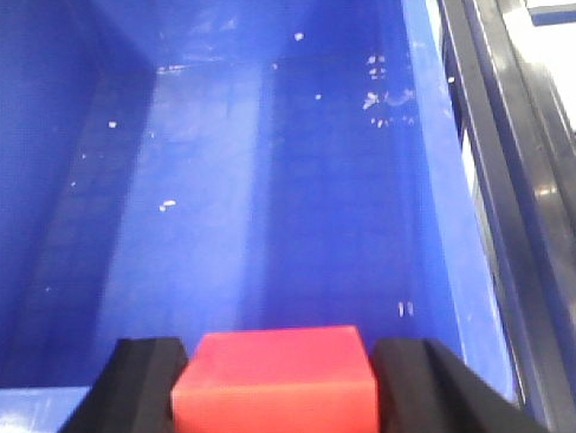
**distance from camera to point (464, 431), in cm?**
8.3cm

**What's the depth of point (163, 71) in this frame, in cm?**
66.3cm

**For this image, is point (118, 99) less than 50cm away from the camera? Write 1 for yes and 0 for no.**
0

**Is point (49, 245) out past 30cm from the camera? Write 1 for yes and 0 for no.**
1

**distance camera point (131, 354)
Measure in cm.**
10.3cm

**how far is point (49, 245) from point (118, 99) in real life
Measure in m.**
0.197m

